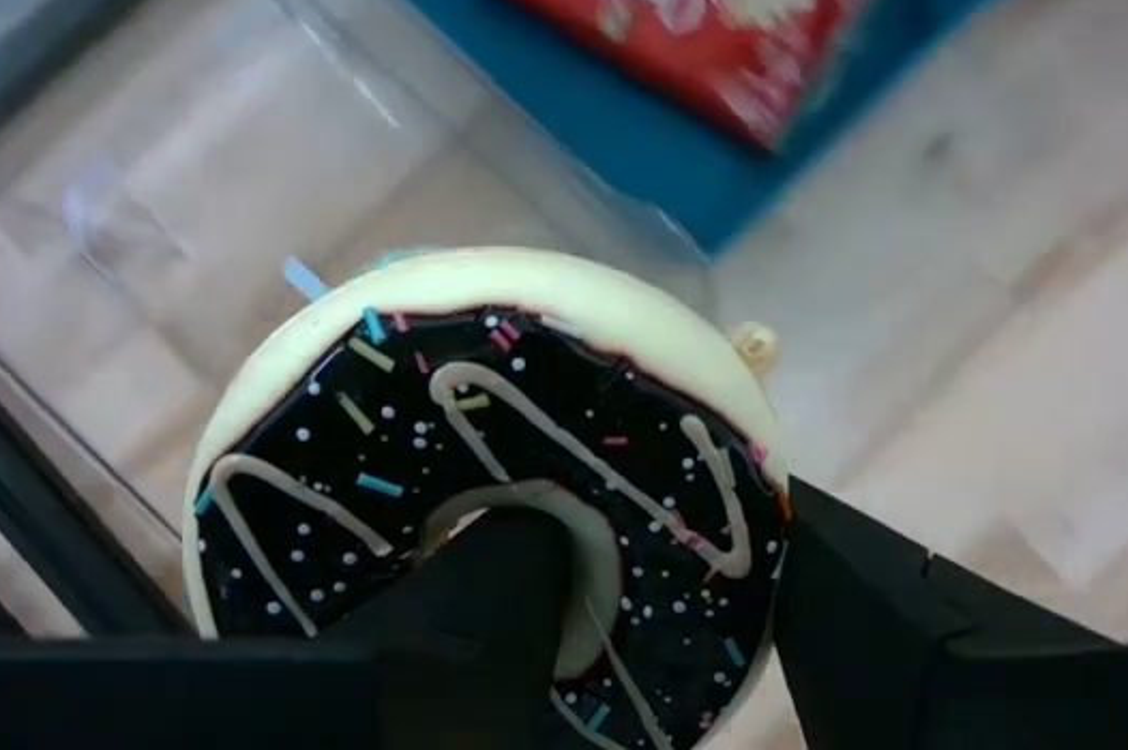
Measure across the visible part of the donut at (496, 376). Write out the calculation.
Actual span ≈ 6.9 cm
Edge pixels: (226, 392), (778, 573)
Span in pixels = √((778 - 226)² + (573 - 392)²) = 581 px
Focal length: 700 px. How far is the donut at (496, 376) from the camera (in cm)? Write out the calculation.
Distance from the camera = focal length · actual span / span in pixels = 700 · 6.9 / 581 = 8.3 cm
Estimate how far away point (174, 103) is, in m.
0.297
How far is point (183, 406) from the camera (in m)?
0.292
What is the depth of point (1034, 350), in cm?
28.5
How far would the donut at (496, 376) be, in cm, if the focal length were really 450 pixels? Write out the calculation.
Distance from the camera = focal length · actual span / span in pixels = 450 · 6.9 / 581 = 5.3 cm
